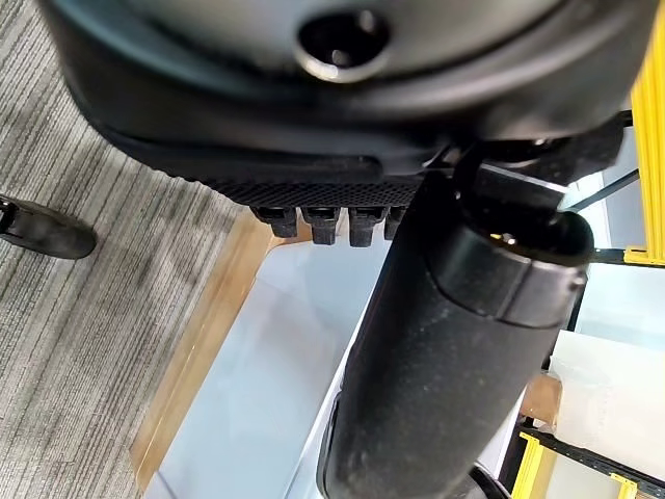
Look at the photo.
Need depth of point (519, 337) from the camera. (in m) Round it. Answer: Around 0.06 meters
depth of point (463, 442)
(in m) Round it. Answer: Around 0.08 meters
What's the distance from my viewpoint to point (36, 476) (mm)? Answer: Around 488 millimeters
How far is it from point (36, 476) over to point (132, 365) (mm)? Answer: Around 207 millimeters
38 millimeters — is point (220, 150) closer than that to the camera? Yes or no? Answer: No
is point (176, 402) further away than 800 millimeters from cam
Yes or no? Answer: No
